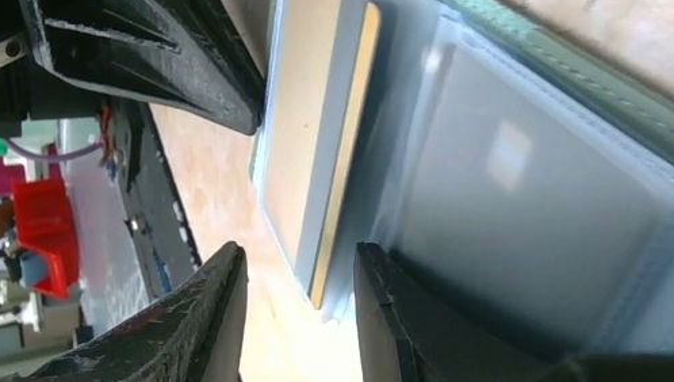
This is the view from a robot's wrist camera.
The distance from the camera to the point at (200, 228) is 30.6 centimetres.
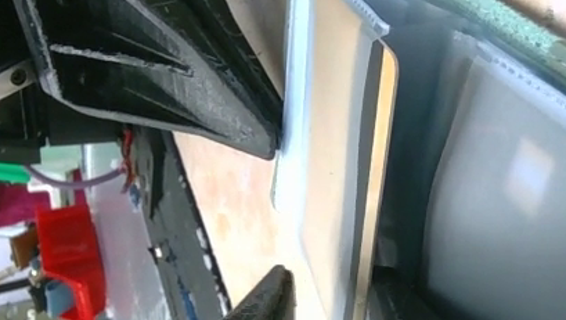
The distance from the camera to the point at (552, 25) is 9.7 centimetres.
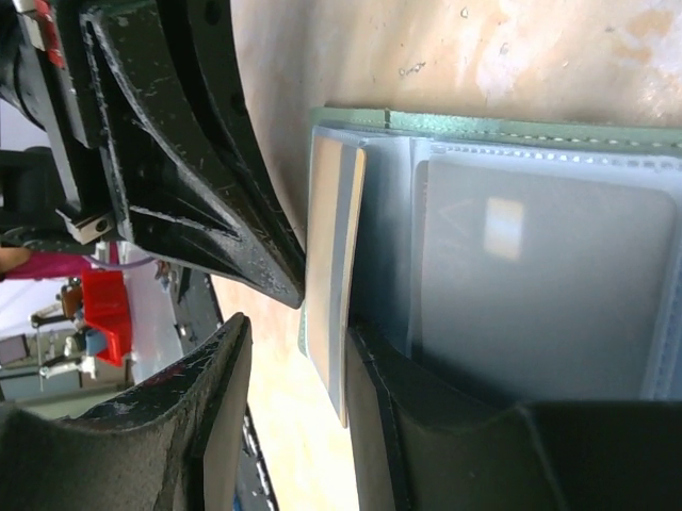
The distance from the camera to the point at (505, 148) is 10.1 centimetres.
